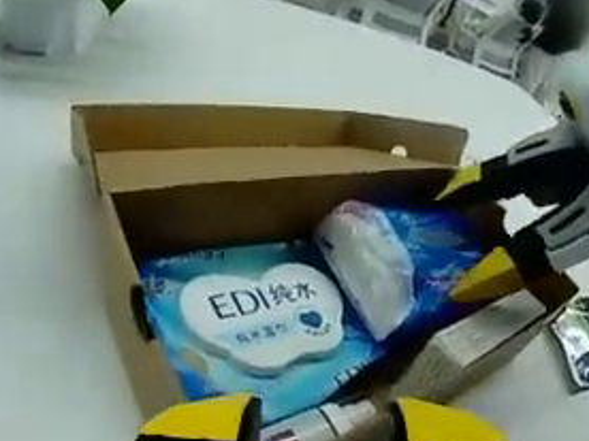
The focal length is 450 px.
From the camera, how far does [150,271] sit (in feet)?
0.842

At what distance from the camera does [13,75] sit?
429 mm

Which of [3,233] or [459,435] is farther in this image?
[3,233]

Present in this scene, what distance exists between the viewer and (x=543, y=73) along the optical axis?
2.891m

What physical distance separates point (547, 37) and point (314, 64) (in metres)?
2.790

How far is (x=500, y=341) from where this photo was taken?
25.8 cm

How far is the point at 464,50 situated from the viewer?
2.938m

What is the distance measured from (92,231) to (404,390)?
24.5 centimetres

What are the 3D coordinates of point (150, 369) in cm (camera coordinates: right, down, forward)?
(-6.7, 7.0, 19.4)

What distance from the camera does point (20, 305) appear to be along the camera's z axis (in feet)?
0.804

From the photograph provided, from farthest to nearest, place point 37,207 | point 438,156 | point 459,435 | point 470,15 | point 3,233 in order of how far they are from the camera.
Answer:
point 470,15, point 438,156, point 37,207, point 3,233, point 459,435

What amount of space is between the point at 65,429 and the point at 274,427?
0.114 m

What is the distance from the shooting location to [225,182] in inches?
10.13

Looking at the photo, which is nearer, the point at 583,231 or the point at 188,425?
the point at 188,425

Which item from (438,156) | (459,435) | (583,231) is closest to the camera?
(459,435)

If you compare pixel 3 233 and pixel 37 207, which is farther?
pixel 37 207

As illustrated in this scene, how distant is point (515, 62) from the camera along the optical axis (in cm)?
280.5

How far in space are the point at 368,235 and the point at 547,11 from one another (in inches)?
122.63

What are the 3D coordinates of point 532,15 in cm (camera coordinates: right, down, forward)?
(159.4, -136.9, 249.2)

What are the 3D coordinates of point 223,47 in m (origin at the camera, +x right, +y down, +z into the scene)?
(-0.115, -0.267, 0.660)

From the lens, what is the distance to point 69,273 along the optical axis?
0.913 ft

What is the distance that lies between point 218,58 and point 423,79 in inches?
17.89

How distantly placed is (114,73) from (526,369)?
544mm
